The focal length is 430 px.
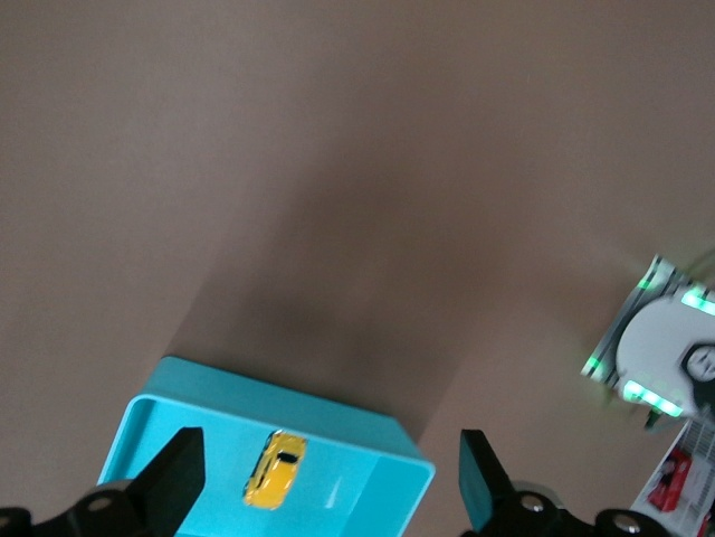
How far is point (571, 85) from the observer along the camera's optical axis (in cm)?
50.6

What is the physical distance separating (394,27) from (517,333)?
0.401m

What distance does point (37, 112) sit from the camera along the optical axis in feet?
1.249

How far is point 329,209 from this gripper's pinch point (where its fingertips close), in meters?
0.334

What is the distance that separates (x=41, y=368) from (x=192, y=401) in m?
0.179

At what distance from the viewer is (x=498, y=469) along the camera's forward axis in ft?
0.398

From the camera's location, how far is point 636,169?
56.0cm

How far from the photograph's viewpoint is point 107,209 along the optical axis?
41.5cm

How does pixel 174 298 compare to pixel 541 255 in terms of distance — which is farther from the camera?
pixel 541 255

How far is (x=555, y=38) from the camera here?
1.592 feet

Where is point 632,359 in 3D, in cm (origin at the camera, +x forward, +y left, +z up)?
(60.2, -38.1, -12.1)

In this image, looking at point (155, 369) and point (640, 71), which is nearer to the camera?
point (155, 369)

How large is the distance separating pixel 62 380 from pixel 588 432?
0.711 meters

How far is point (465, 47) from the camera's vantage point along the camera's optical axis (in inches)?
18.19

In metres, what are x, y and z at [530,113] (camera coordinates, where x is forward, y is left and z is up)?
(0.501, -0.197, 0.186)

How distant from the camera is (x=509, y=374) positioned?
0.595 metres

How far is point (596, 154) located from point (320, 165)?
350 mm

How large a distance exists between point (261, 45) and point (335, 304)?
0.911 ft

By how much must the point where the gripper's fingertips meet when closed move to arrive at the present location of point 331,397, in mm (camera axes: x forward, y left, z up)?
(369, 26, -91)

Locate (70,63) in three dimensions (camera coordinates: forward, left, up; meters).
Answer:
(0.377, 0.255, 0.185)

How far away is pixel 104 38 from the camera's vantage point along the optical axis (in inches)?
14.92

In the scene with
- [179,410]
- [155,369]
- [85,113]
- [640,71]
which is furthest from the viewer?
[640,71]

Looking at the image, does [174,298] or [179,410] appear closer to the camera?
[174,298]

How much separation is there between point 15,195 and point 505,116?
1.656 feet

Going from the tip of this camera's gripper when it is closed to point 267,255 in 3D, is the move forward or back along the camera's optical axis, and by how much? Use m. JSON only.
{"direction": "forward", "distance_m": 0.302}

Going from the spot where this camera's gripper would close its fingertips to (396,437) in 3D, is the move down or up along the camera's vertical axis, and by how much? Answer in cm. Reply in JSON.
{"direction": "down", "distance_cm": 13.0}

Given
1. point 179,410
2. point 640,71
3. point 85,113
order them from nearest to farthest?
point 85,113 → point 179,410 → point 640,71
